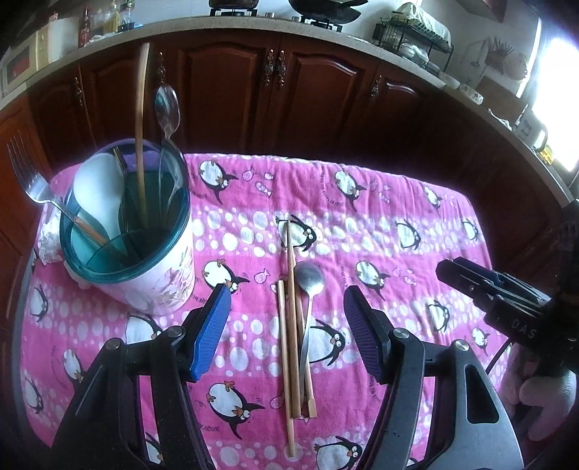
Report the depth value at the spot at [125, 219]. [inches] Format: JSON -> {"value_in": 6.8}
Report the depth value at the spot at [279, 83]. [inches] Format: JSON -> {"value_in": 27.4}
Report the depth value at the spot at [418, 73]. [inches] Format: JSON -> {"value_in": 25.4}
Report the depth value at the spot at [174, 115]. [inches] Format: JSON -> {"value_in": 5.4}
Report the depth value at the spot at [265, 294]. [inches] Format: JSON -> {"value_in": 9.5}
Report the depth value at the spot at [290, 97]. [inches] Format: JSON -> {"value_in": 29.6}
